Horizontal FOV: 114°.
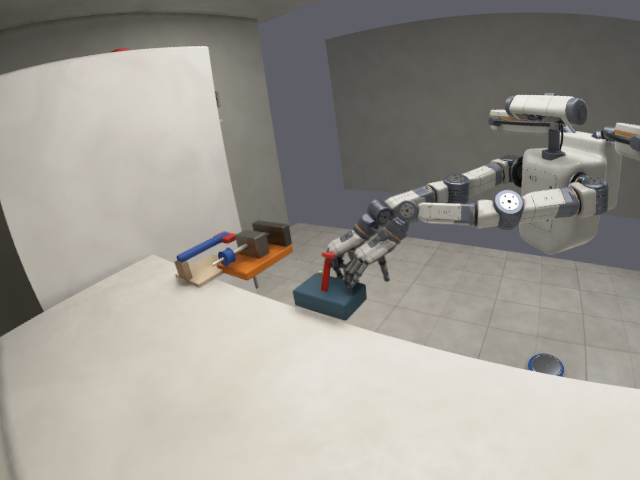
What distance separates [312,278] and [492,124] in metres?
0.848

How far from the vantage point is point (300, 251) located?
3.525m

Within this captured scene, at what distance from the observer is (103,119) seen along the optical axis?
3.948 ft

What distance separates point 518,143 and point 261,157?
343.7 centimetres

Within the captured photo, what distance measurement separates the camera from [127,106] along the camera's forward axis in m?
1.288

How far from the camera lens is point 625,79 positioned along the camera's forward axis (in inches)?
95.28

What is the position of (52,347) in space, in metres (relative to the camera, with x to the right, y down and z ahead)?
(-0.921, 0.370, 0.799)

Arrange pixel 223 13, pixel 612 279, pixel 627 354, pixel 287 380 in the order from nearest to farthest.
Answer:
pixel 287 380
pixel 627 354
pixel 612 279
pixel 223 13

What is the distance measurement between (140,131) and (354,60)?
14.123ft

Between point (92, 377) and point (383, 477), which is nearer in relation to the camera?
point (383, 477)

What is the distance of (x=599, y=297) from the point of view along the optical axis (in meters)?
1.881

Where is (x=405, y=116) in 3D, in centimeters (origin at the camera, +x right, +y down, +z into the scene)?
(131.3, -189.7, 459.4)

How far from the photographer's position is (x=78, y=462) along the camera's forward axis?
1.397ft

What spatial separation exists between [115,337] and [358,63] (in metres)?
5.097

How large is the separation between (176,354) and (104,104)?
3.969ft

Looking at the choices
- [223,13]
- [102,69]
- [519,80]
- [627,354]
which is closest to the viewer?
[102,69]

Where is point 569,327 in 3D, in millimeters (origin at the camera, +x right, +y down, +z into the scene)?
(1729, 606, 1712)

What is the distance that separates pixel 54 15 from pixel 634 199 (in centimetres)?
657.3

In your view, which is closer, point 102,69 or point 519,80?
point 102,69

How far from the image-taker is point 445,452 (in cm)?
43.6

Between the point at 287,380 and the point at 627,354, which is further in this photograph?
the point at 627,354

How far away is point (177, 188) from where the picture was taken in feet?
5.279

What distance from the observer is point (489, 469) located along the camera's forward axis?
0.381 m
